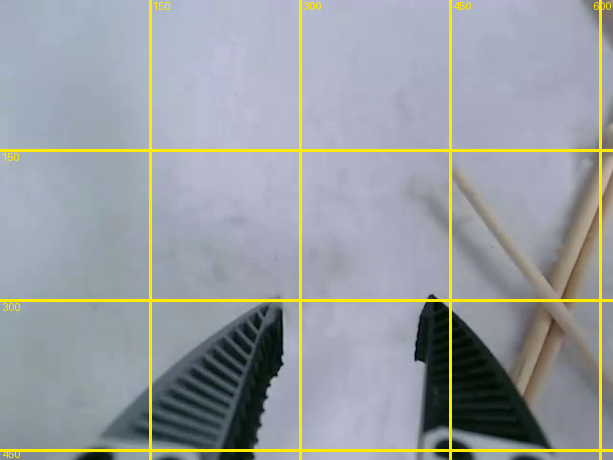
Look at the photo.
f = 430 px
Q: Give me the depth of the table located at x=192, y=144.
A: ~16.4 cm
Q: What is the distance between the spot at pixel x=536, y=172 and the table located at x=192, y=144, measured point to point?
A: ~12.4 cm
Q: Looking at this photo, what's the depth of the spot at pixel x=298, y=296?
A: ~15.8 cm
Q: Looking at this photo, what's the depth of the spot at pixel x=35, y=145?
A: ~16.9 cm
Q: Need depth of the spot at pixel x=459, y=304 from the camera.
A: ~15.4 cm
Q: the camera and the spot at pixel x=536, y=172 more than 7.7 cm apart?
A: Yep
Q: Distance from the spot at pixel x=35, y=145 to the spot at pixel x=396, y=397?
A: ~16.4 cm
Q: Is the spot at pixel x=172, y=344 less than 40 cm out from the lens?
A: Yep
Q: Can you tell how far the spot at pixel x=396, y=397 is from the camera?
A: ~15.3 cm
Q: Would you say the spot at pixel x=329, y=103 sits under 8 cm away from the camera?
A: Nope
